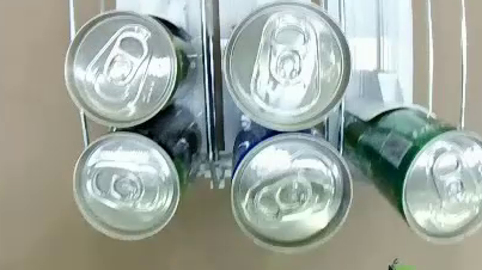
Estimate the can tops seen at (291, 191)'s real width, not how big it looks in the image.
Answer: 5.1 centimeters
